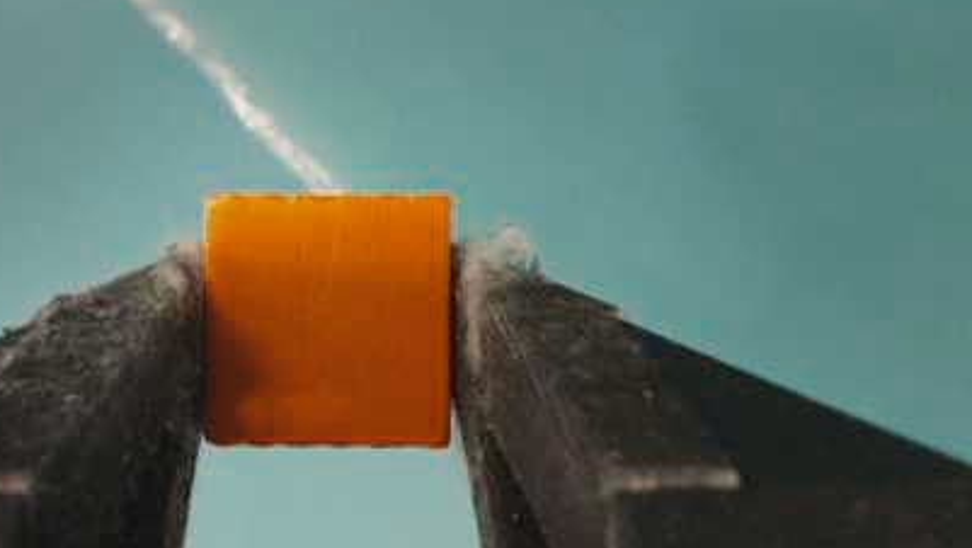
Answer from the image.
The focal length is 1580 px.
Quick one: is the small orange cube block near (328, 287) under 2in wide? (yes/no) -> yes
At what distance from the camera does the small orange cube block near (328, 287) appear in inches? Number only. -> 5.5
